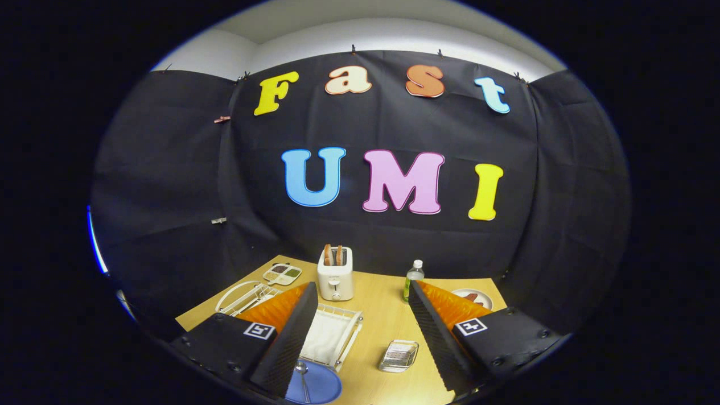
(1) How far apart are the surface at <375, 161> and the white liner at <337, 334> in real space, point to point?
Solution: 73.9 cm
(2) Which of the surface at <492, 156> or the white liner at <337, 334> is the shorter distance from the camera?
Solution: the white liner at <337, 334>
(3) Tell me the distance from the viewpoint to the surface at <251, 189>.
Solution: 90.1 cm
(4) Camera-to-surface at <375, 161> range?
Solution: 76.6 cm
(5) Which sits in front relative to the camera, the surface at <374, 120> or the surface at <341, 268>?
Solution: the surface at <341, 268>
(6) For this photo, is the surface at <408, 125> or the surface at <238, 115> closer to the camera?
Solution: the surface at <408, 125>
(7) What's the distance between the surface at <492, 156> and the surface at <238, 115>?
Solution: 139.6 cm
